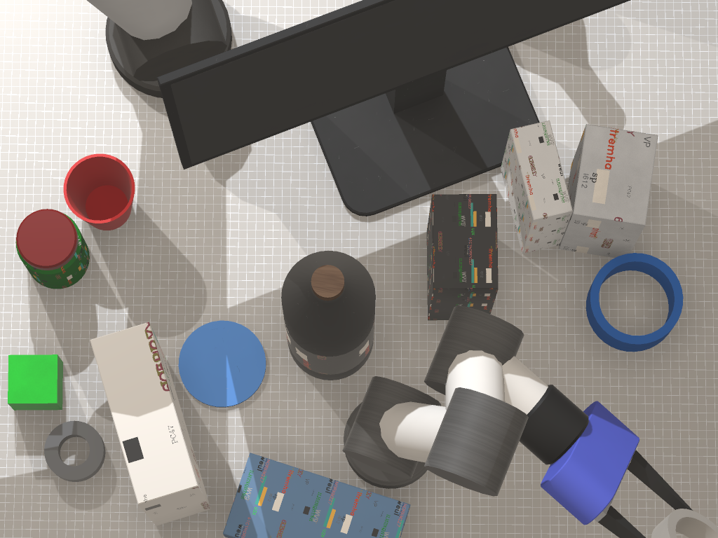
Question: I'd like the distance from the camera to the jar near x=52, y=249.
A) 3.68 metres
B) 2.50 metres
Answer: B) 2.50 metres

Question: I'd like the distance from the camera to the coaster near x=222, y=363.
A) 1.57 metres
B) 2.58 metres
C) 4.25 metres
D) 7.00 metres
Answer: B) 2.58 metres

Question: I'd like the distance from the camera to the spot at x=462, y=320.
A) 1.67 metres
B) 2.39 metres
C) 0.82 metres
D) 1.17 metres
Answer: B) 2.39 metres

